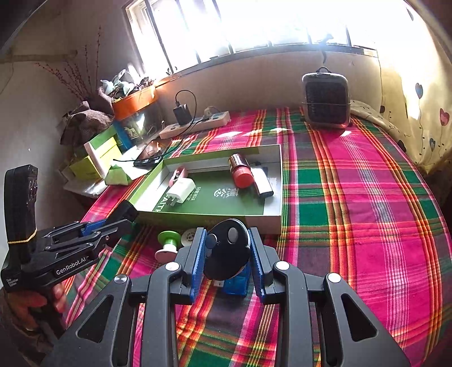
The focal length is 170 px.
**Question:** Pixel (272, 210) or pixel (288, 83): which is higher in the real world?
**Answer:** pixel (288, 83)

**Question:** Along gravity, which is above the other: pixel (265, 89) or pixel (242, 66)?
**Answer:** pixel (242, 66)

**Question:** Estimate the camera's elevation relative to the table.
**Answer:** 6.8 inches

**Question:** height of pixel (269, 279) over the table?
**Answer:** 3.6 inches

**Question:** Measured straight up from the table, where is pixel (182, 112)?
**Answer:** 2.8 inches

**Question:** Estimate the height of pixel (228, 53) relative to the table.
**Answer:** 8.9 inches

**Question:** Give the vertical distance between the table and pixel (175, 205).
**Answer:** 0.0 inches

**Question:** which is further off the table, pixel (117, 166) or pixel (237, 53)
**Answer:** pixel (237, 53)

